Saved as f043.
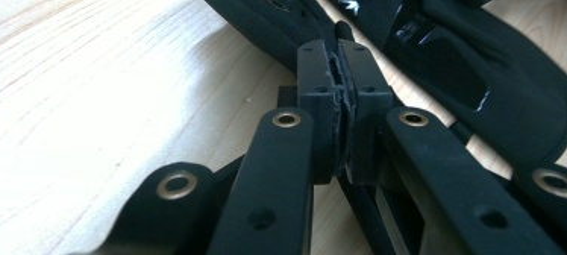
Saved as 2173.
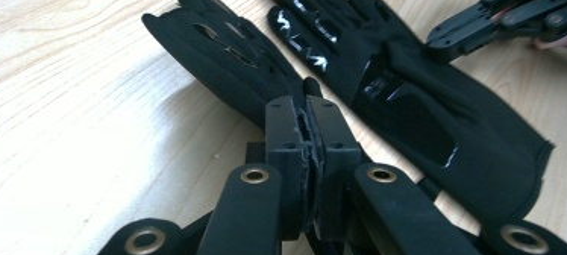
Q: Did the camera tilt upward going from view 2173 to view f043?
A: No
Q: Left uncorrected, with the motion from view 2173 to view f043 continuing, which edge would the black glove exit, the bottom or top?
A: Top
